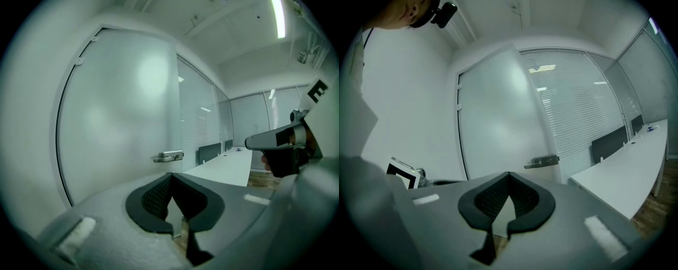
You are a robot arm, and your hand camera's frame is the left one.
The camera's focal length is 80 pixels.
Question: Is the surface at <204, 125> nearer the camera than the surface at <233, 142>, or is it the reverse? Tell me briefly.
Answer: The surface at <204, 125> sits closer.

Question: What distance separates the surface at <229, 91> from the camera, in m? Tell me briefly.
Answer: Its depth is about 2.1 m.

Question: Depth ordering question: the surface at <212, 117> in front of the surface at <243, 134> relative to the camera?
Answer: yes

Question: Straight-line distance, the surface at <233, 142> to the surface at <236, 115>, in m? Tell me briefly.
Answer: Approximately 0.8 m.

